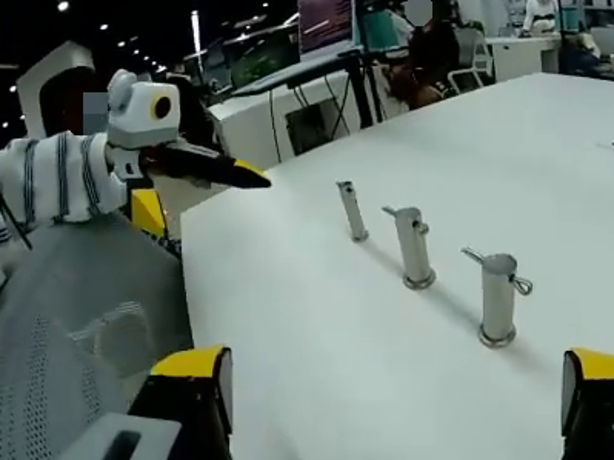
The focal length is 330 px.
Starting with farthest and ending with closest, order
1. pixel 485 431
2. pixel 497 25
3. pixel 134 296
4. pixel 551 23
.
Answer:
pixel 497 25 → pixel 551 23 → pixel 134 296 → pixel 485 431

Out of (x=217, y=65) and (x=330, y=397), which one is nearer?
(x=330, y=397)

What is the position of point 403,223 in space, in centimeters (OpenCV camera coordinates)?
(6.8, -0.4, 22.4)

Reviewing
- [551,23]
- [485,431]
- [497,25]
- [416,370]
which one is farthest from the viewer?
[497,25]

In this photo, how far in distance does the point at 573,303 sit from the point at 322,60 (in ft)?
2.084

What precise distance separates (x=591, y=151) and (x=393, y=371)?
16.18 inches

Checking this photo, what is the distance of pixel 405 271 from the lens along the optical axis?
0.251 meters

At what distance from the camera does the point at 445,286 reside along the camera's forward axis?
0.235 meters

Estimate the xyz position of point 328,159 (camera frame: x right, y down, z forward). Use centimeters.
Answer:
(3.7, -12.8, 58.1)

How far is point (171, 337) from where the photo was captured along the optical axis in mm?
327

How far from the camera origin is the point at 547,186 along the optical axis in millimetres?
291

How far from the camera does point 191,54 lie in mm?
4997

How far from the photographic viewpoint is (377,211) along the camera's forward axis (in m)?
0.367

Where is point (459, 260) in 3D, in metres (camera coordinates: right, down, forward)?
(0.128, 0.028, 0.254)

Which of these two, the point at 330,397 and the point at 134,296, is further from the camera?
the point at 134,296

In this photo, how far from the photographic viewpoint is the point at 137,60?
483.1cm

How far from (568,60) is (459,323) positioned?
398.3 cm

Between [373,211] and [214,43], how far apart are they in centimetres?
552.9

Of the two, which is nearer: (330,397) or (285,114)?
(330,397)

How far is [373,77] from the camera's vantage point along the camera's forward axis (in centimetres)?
185.3

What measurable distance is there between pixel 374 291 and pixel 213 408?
0.178m

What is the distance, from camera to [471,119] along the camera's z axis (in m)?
0.557

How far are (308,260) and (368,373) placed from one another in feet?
0.498
